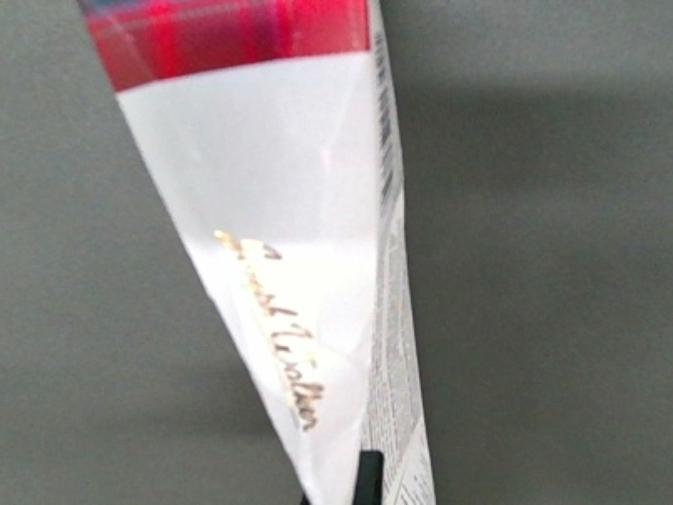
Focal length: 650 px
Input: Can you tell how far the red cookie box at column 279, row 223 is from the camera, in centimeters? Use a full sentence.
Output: The range from the camera to the red cookie box at column 279, row 223 is 11.0 centimeters.
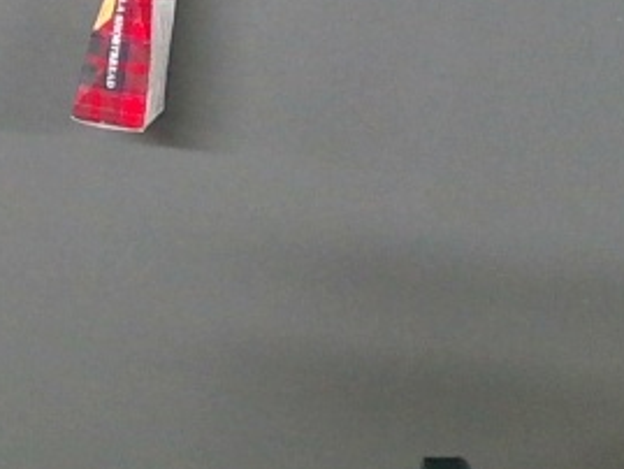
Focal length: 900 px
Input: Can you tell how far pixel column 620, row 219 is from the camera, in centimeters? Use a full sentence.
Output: The range from the camera to pixel column 620, row 219 is 60.3 centimeters.
